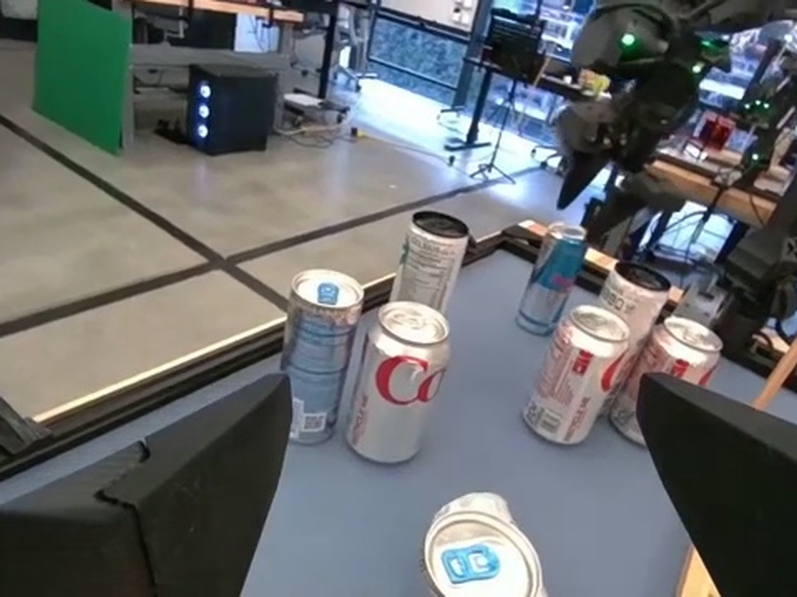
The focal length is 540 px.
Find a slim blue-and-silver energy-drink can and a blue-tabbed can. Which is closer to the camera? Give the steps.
Slim blue-and-silver energy-drink can: at (563, 249), depth: about 63.2 cm
Blue-tabbed can: at (327, 291), depth: about 39.9 cm
Comparison: 39.9 < 63.2
Answer: blue-tabbed can
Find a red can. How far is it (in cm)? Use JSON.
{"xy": [407, 347], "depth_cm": 38.8}
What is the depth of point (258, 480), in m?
0.090
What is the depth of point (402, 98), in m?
4.093
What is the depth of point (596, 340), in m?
0.459
